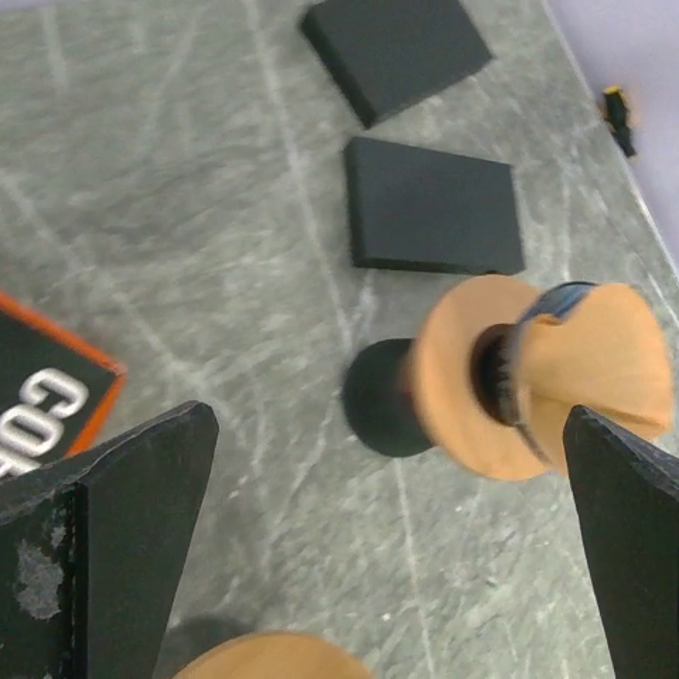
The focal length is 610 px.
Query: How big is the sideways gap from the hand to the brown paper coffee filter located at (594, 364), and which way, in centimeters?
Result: 9 cm right
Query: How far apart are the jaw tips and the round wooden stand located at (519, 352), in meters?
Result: 0.15 m
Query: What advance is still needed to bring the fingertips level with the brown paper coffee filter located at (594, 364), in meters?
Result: 0.10 m
